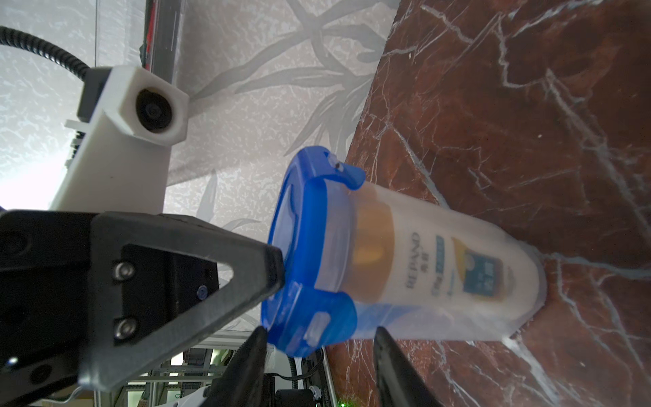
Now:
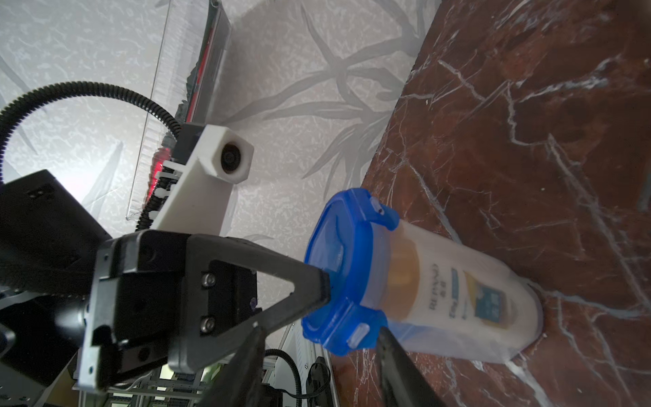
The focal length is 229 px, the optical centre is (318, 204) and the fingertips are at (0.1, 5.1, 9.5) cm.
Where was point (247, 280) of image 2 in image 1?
[189, 266]
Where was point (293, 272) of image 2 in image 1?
[231, 252]
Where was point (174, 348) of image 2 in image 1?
[84, 361]
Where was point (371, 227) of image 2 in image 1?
[325, 186]
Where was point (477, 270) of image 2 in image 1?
[468, 236]
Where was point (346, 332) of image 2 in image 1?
[300, 326]
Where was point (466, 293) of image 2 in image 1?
[453, 265]
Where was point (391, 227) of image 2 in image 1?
[353, 186]
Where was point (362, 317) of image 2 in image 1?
[320, 304]
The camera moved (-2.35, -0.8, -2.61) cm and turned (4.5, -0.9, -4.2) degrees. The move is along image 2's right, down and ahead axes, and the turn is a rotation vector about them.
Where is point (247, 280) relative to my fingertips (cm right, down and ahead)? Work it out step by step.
In image 1: (189, 266)
Lens distortion: small
With the camera's turn undone = (189, 266) rotated by (-4.5, 0.9, 4.2) degrees = (186, 275)
Parallax in x = 186 - 247 = -61 px
Pixels from centre = 186 - 318 = -132 px
Depth = (focal length * move right - pixels from centre * move ahead) / parallax = (229 * (-2.35) - (-132) * (-2.61)) / (-61) = (-538.15 - 344.52) / (-61) = -882.67 / (-61) = 14.5 cm
Right of the camera: about -4.5 cm
Down from the camera: about 4.5 cm
From the fingertips = (right, down, depth) - fingertips = (-4.5, 4.5, 14.5) - (0.1, 5.1, 9.5) = (-4.6, -0.6, 5.0) cm
Between the fingers? no
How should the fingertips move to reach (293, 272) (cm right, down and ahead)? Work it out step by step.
In image 1: (231, 252)
Lens distortion: small
With the camera's turn undone = (231, 252) rotated by (-4.5, 0.9, 4.2) degrees = (230, 264)
Parallax in x = 230 - 293 = -63 px
Pixels from centre = 230 - 318 = -88 px
Depth = (focal length * move right - pixels from centre * move ahead) / parallax = (229 * (-2.35) - (-88) * (-2.61)) / (-63) = (-538.15 - 229.68) / (-63) = -767.83 / (-63) = 12.2 cm
Right of the camera: about -1.3 cm
Down from the camera: about 3.3 cm
From the fingertips = (right, down, depth) - fingertips = (-1.3, 3.3, 12.2) - (0.1, 5.1, 9.5) = (-1.4, -1.8, 2.7) cm
Between the fingers? no
